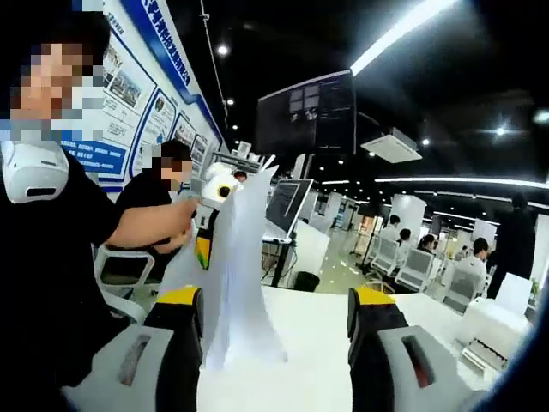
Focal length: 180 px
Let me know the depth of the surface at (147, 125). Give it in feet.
I'd estimate 4.8 feet.

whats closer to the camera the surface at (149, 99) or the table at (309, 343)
Closer: the table at (309, 343)

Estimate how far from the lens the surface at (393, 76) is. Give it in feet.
4.6 feet.

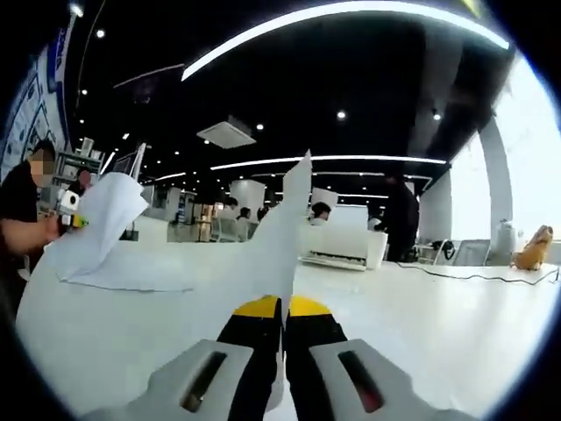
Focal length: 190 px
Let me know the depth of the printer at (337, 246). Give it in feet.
I'd estimate 2.3 feet.

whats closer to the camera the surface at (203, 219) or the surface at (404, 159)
Closer: the surface at (404, 159)

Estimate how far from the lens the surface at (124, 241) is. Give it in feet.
1.7 feet.

